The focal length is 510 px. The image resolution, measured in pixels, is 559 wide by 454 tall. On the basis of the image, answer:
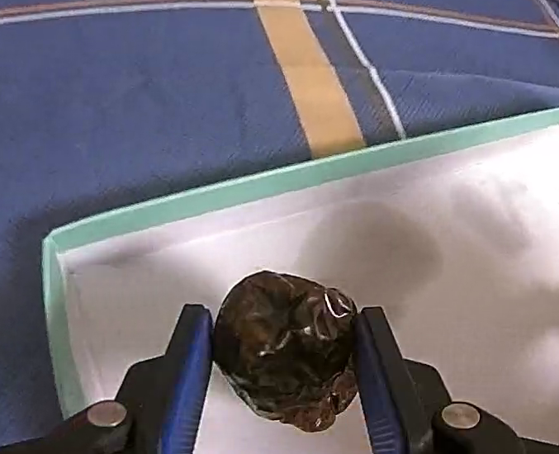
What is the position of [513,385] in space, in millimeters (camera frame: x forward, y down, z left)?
(185, 66, -95)

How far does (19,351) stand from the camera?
6.09 inches

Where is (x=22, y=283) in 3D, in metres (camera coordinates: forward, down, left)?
(0.165, 0.022, 0.092)

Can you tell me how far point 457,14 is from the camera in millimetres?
295

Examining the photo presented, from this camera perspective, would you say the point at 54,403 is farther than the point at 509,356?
No

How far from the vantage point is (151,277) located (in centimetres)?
17.4

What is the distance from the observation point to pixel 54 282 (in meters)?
0.14

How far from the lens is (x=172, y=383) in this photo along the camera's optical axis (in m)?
0.09

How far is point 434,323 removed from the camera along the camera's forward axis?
0.624 ft

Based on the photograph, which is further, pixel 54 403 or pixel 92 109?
pixel 92 109

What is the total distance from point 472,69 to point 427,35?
0.109ft

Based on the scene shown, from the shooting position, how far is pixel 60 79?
8.05 inches

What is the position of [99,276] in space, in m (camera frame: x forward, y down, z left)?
(0.169, 0.018, 0.062)

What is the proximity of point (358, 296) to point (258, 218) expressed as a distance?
4.8 cm

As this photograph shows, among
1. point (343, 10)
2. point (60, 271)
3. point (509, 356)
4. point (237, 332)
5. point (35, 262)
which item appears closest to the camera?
point (237, 332)

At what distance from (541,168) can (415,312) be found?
0.12 metres

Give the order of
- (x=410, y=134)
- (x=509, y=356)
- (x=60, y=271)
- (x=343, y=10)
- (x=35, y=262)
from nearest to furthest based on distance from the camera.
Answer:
(x=60, y=271), (x=35, y=262), (x=509, y=356), (x=410, y=134), (x=343, y=10)

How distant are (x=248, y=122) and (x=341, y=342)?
0.12 metres

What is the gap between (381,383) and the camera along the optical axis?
3.46 inches

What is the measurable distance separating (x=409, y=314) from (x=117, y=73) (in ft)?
0.53

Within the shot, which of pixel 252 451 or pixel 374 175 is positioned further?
pixel 374 175

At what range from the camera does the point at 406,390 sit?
3.30 inches

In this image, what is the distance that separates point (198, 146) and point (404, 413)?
149 mm
